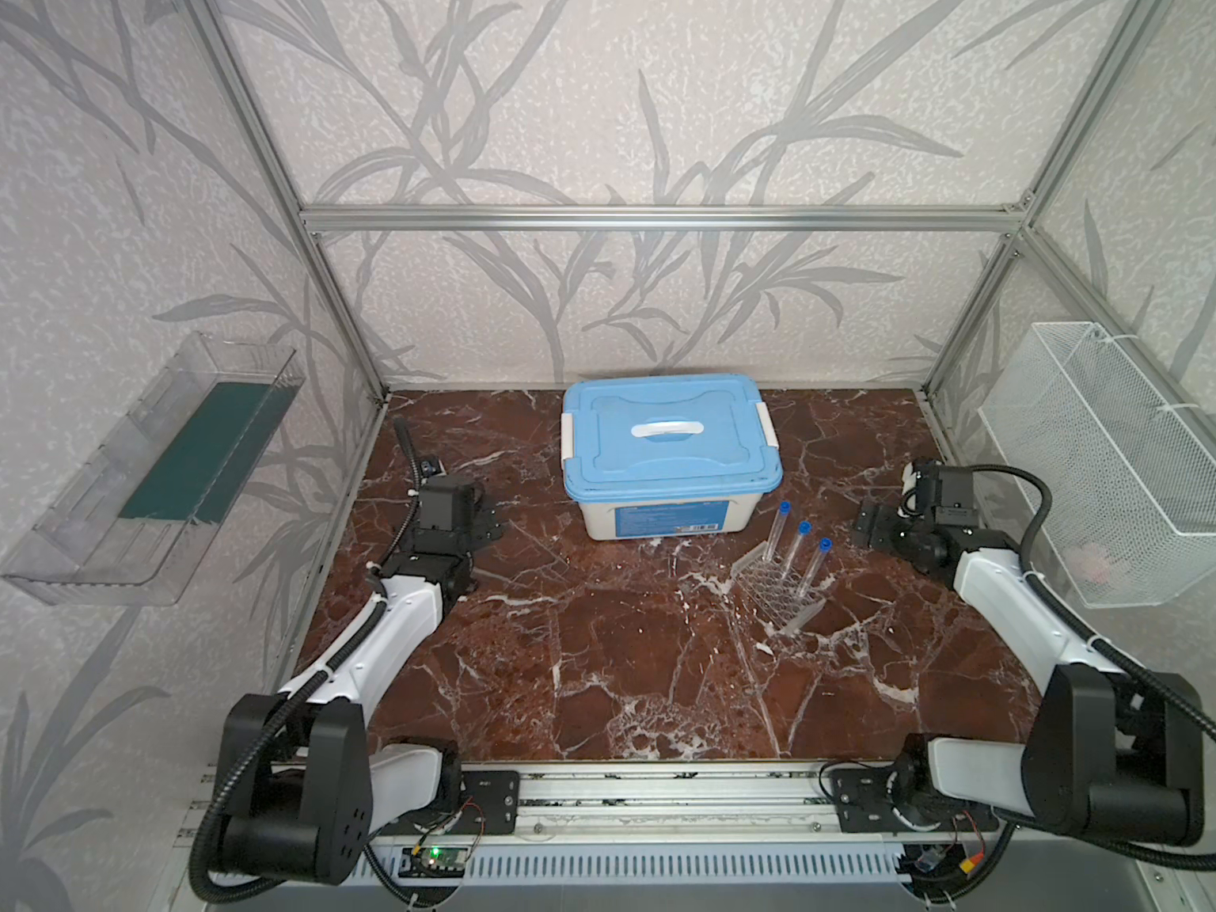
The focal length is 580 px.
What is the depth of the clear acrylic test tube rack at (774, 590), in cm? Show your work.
Actual size ~ 14.1 cm
Edges: (741, 557), (807, 623)
Apparent size = sqrt((807 - 741)**2 + (623 - 557)**2) = 93 px
Depth = focal length * actual size / apparent size = 580 * 14.1 / 93 = 87.9 cm
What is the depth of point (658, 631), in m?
0.91
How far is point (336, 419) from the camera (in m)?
1.13
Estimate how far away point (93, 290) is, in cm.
62.0
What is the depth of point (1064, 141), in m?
0.87
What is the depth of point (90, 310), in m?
0.61
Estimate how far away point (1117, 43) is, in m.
0.77
